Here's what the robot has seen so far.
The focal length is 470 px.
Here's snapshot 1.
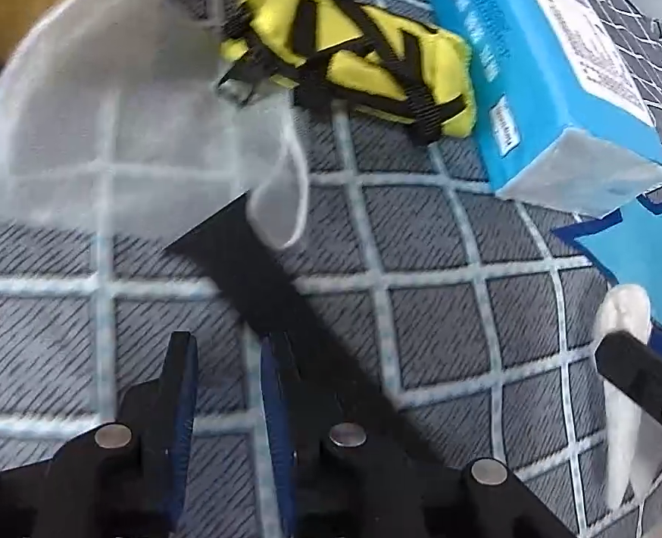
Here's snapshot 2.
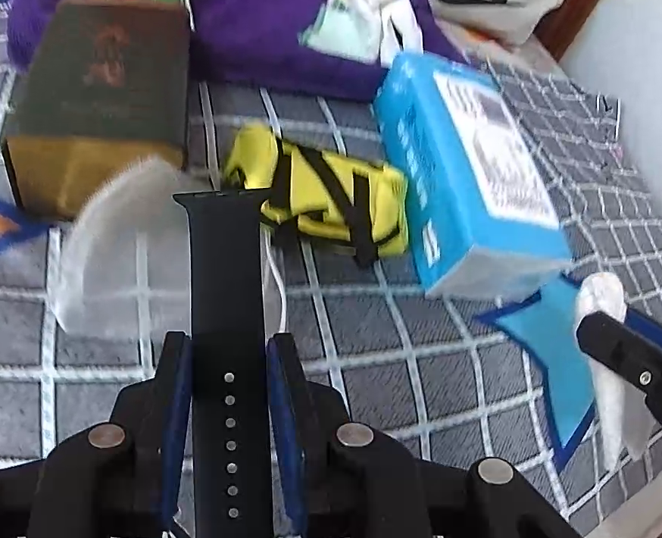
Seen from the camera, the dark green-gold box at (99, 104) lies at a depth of 16.5 cm.
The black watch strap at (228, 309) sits 12.7 cm from the camera.
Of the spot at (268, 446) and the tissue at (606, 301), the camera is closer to the spot at (268, 446).
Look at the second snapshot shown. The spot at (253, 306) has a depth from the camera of 12.8 cm.
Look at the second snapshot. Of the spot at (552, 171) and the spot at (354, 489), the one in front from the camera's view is the spot at (354, 489).
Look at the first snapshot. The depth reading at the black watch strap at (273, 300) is 13.7 cm.
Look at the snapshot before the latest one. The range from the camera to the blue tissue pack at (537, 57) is 15.5 cm.
